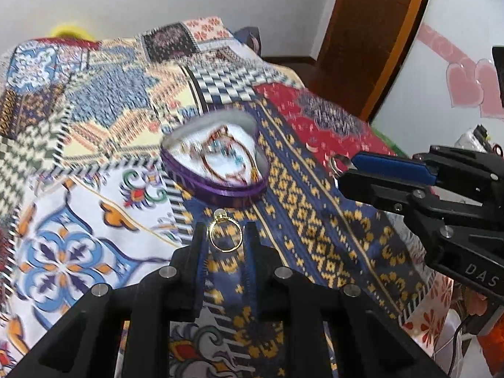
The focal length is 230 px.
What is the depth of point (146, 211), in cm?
18.2
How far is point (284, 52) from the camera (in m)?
1.730
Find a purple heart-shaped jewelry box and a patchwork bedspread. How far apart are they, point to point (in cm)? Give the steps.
Purple heart-shaped jewelry box: at (217, 193), depth ≈ 18.1 cm
Patchwork bedspread: at (78, 205), depth ≈ 15.9 cm
Gap across the image ≈ 11.7 cm
Depth gap = 18.1 - 15.9 = 2.2 cm
Straight-line distance = √(gap across the image² + depth gap²) = √(11.7² + 2.2²) = 11.9 cm
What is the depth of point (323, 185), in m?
0.208
